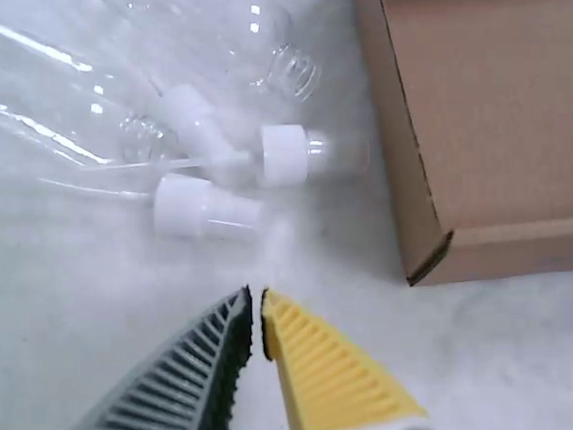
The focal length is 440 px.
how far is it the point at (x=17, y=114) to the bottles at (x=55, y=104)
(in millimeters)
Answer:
about 16mm
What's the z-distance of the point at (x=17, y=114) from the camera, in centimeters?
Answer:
about 18.0cm
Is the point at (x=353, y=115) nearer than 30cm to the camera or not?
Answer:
yes
